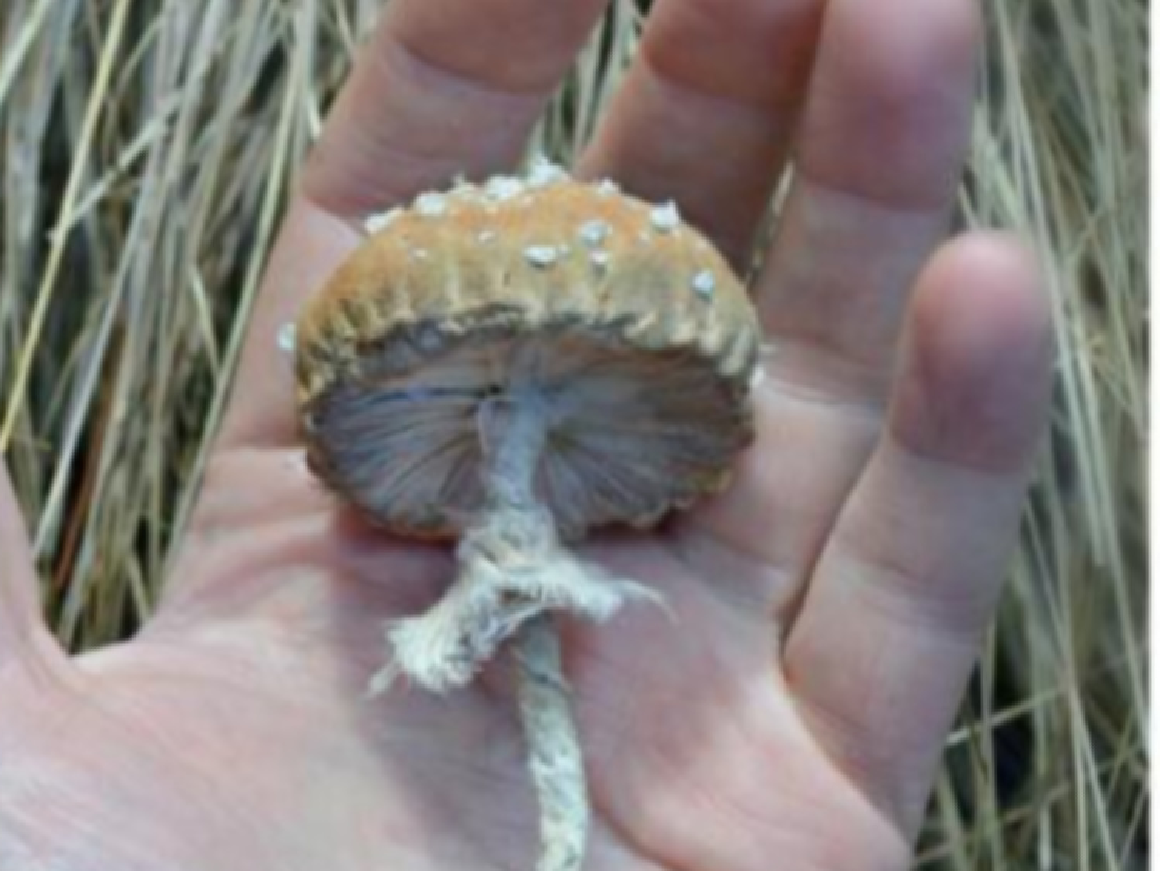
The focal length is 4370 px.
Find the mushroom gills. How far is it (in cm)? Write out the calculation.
Position in the image: (589, 421)
Edge pixels: (318, 427), (737, 424)
Apparent size = √((737 - 318)² + (427 - 424)²) = 419 px
Physical size ≈ 3.8 cm
Distance from the camera = focal length · physical size / apparent size = 4370 · 3.8 / 419 = 39.6 cm
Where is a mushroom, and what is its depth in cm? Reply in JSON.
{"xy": [519, 463], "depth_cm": 39.6}
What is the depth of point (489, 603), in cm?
39.3
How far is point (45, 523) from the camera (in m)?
0.42
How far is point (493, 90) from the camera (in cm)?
40.9
